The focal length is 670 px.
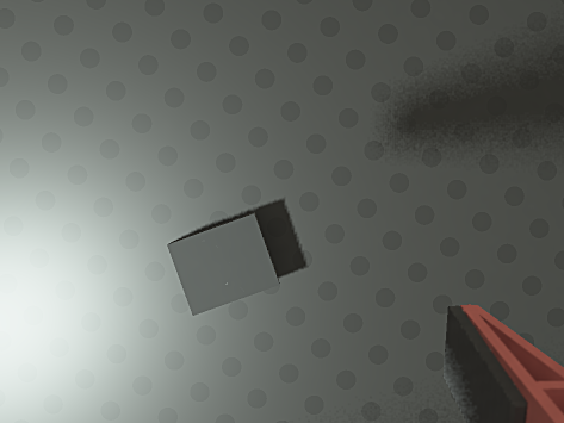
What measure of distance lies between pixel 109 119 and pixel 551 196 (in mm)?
192

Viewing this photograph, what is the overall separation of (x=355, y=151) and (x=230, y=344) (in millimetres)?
99

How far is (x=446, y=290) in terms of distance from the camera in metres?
0.290

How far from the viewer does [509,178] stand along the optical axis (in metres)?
0.289

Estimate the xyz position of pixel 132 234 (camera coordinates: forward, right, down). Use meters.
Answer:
(0.284, -0.064, 0.010)

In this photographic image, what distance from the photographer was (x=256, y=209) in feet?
0.938

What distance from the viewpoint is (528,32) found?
287 millimetres

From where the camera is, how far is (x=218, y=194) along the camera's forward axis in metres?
0.285

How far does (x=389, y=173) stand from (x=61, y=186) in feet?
0.460

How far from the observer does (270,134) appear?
0.285 m

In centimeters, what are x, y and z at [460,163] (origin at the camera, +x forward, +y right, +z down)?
(28.8, 7.6, -2.0)

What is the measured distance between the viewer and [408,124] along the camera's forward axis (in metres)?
0.287

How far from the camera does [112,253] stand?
28.4cm

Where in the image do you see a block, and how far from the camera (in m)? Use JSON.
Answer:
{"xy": [223, 263], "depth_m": 0.265}
